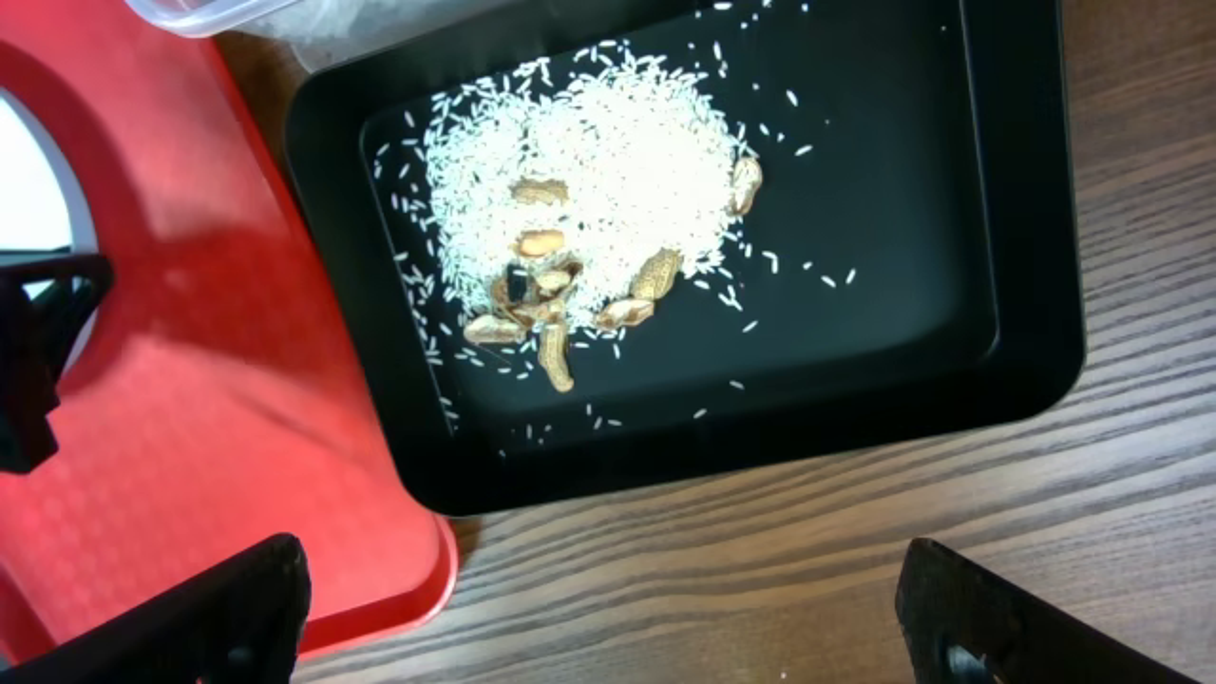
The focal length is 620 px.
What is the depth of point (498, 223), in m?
0.266
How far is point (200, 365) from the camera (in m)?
0.310
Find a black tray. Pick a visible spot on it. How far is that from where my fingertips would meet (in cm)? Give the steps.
Where the fingertips would meet: pixel (600, 566), depth ≈ 9.5 cm
Black tray: pixel (931, 350), depth ≈ 25.9 cm
Forward = object depth - fingertip depth = 25.9 - 9.5 = 16.4 cm
Right of the fingertips ≈ 13.9 cm
Down from the fingertips ≈ -3.1 cm
Straight-line distance = √(forward² + right² + down²) = √(16.4² + 13.9² + (-3.1)²) = 21.7 cm
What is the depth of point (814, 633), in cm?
30.1
